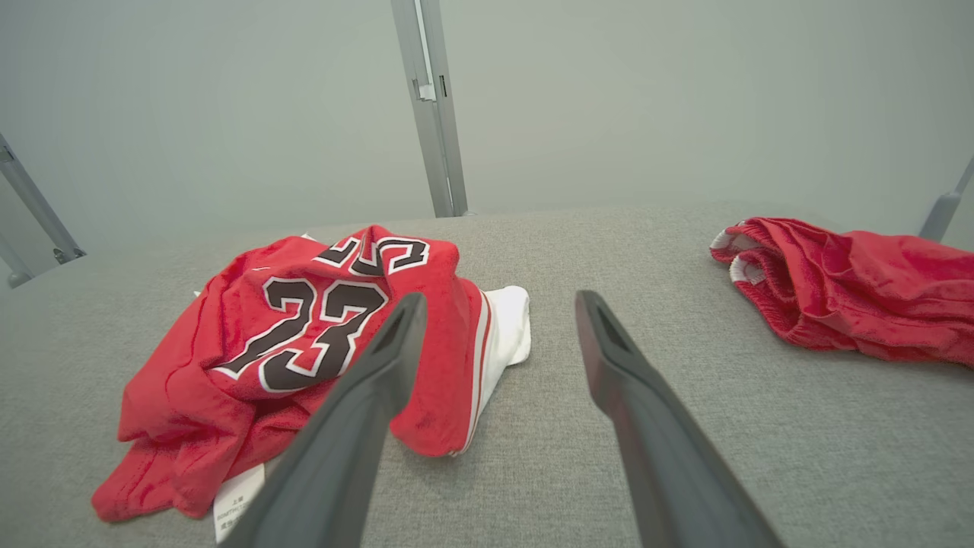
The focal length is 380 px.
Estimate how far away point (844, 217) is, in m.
0.726
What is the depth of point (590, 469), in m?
0.186
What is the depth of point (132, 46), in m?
0.661
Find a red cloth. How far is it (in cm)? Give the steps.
Position in the image: (853, 297)
Edge pixels: (835, 349), (852, 231)
Apparent size = sqrt((852 - 835)**2 + (349 - 231)**2) = 119 px
Physical size ~ 7.1 cm
Depth = focal length * physical size / apparent size = 380 * 7.1 / 119 = 22.7 cm
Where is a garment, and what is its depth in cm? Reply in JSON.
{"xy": [304, 342], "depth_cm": 21.5}
